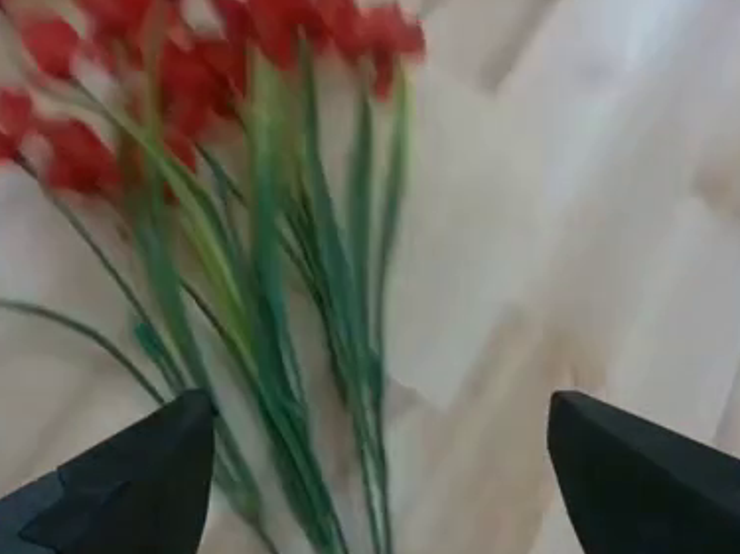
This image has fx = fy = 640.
Compute the depth of point 166,196 in camera coordinates.
A. 11 centimeters B. 69 centimeters C. 20 centimeters D. 38 centimeters
=> C. 20 centimeters
How far away does point 640,497 sit from the point where this was shot?
A. 8 centimeters B. 4 centimeters C. 15 centimeters
=> A. 8 centimeters
Determine whether point 137,160 is located at a distance greater than 8.5 centimeters from the camera.
A. No B. Yes
=> B. Yes
How long would a straight line from point 348,294 to point 640,497 be?
A. 14 centimeters B. 26 centimeters
=> A. 14 centimeters
Can you tell me which is farther away, point 348,294 or point 652,135?
A. point 348,294 B. point 652,135
=> B. point 652,135
More than 40 centimeters between the camera and point 314,233?
A. Yes B. No
=> B. No
Work out how far point 283,474 is from the camera's viewpoint.
A. 2 centimeters B. 9 centimeters C. 4 centimeters D. 19 centimeters
=> D. 19 centimeters
how far between point 652,135 and point 137,160
A. 36 centimeters B. 21 centimeters C. 61 centimeters
=> B. 21 centimeters
